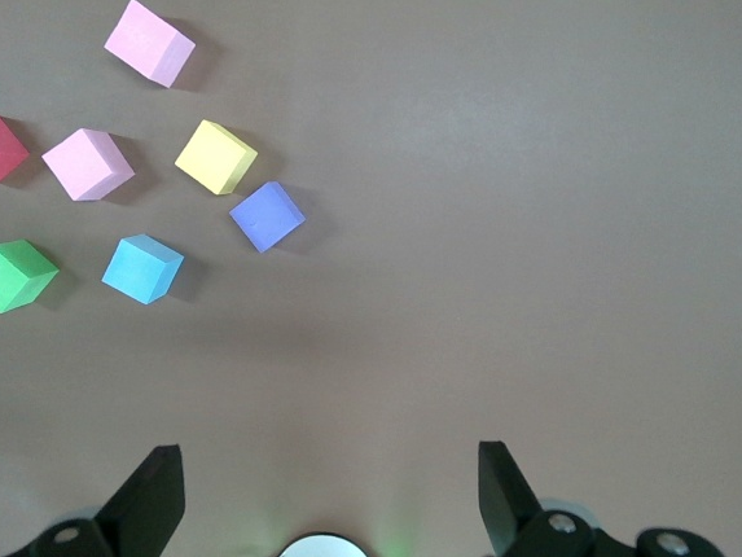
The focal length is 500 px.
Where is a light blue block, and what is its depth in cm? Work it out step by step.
Pixel: (141, 272)
Edges: (114, 254), (171, 283)
Span in the image = √((171 − 114)² + (283 − 254)²) = 64 px
True span ≈ 7.6 cm
Distance = focal length × true span / span in the image = 500 × 7.6 / 64 = 59.4 cm
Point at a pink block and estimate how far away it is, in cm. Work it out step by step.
Pixel: (144, 40)
Edges: (133, 68), (165, 22)
Span in the image = √((165 − 133)² + (68 − 22)²) = 56 px
True span ≈ 6.2 cm
Distance = focal length × true span / span in the image = 500 × 6.2 / 56 = 55.4 cm
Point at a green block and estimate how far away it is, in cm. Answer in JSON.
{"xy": [12, 273], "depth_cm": 60.0}
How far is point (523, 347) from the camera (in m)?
0.664
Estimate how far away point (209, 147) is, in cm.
57.0
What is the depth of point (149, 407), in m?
0.693
